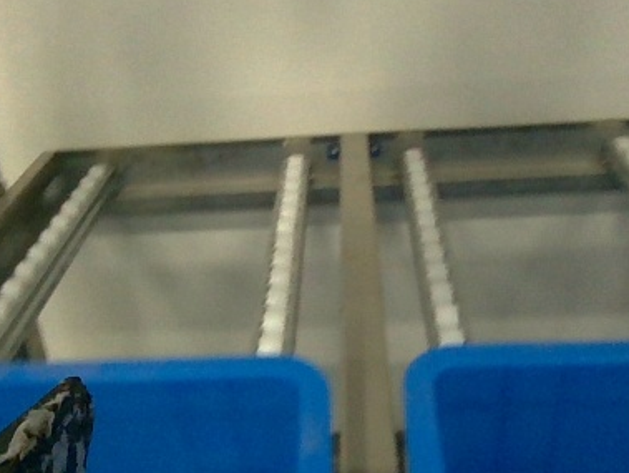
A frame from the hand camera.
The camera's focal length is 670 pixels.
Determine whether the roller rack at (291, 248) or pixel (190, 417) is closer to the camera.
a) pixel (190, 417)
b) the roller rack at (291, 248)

a

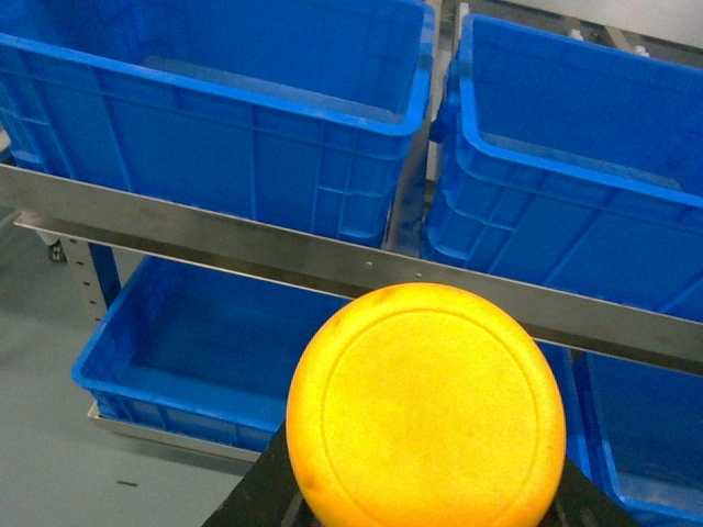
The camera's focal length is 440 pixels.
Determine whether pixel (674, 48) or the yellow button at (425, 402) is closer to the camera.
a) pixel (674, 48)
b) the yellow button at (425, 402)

b

